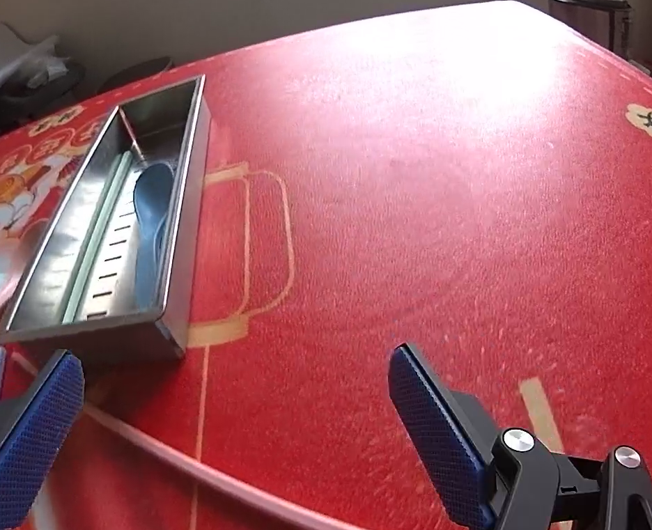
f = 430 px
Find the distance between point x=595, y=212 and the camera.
214 mm
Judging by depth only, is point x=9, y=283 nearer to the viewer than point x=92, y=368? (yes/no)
no
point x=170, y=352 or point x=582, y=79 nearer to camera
point x=170, y=352
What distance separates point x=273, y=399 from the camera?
173 mm
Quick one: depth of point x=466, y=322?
185 mm
